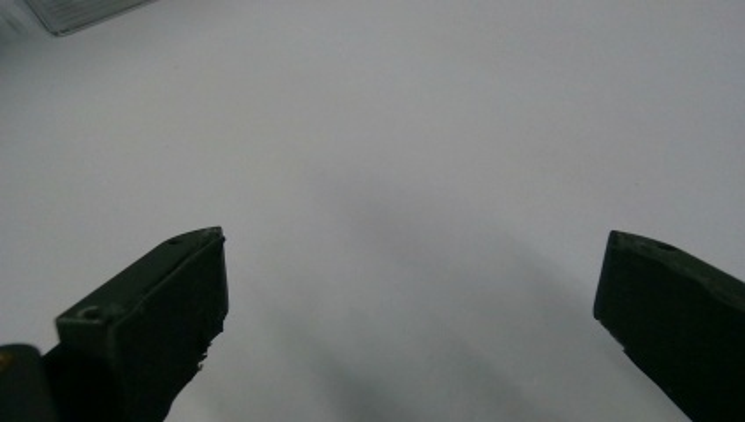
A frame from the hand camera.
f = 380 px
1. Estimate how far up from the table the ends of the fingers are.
0.038 meters
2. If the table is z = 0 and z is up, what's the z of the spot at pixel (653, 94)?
0.000 meters
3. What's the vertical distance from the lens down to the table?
0.132 meters
